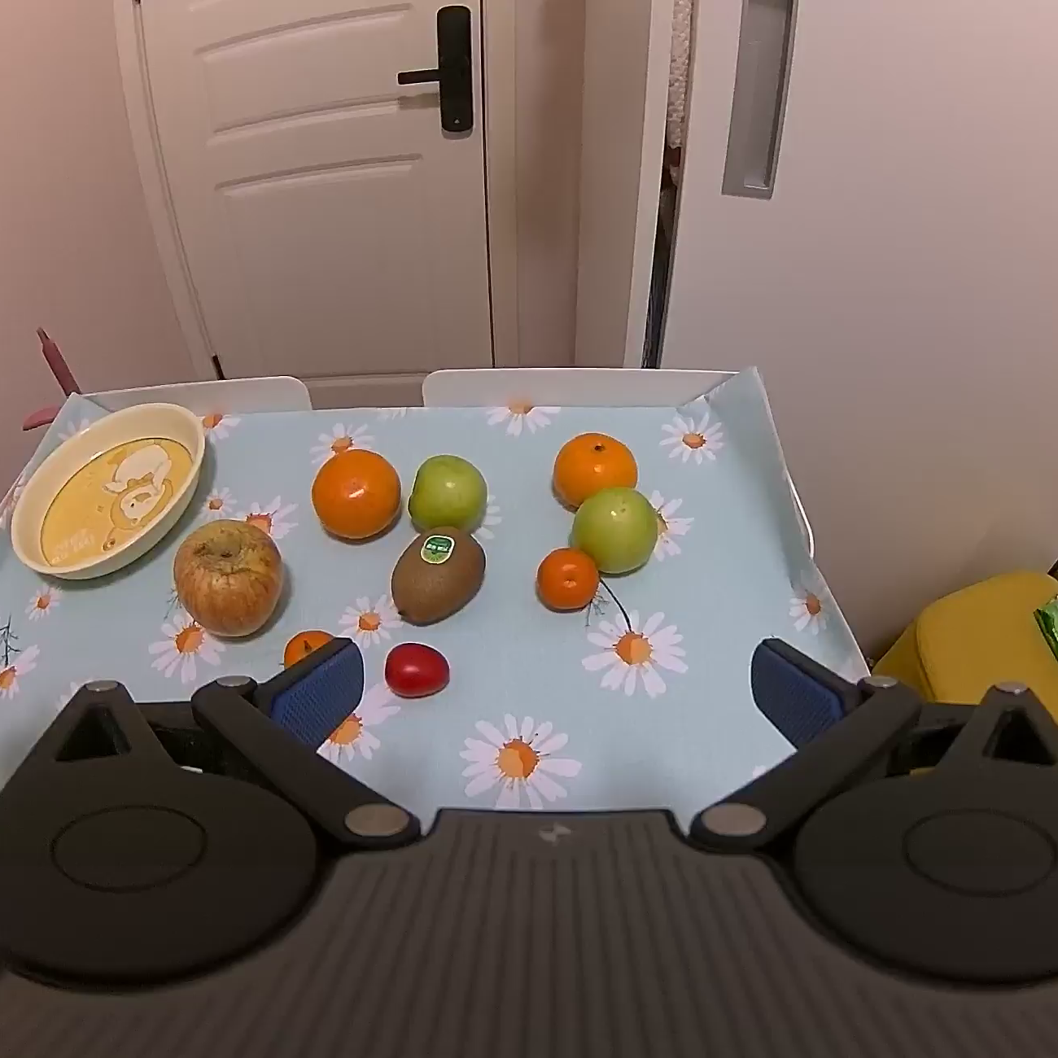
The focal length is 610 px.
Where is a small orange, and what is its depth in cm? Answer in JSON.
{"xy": [356, 487], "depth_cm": 38.6}
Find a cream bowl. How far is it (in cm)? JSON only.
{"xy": [148, 420], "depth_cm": 47.3}
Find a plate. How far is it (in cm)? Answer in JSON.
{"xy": [117, 487], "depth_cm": 43.5}
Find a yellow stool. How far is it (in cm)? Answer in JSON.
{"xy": [981, 637], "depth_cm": 70.8}
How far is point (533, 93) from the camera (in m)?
1.02
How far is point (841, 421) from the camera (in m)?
0.63
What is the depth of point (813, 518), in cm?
74.4
